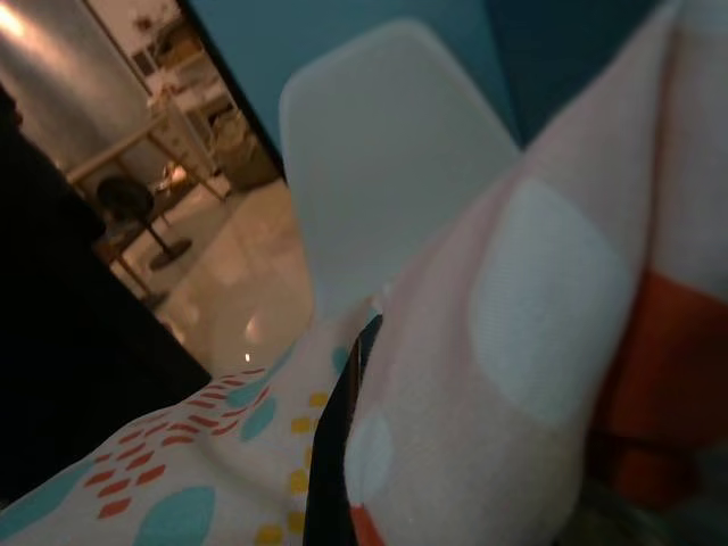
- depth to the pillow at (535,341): 56 millimeters
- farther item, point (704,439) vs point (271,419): point (271,419)
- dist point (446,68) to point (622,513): 697 millimeters
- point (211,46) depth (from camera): 744 millimeters
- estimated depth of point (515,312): 57 millimeters
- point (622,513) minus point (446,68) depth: -612 millimeters
